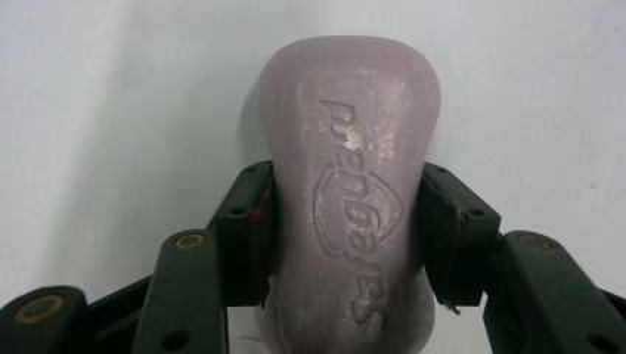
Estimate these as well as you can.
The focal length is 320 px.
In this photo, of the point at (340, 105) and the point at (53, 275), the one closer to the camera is the point at (340, 105).
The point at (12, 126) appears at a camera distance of 113 mm.
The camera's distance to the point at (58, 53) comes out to 112 mm.
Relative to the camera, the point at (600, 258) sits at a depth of 107 mm.
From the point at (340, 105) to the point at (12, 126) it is 120 mm.
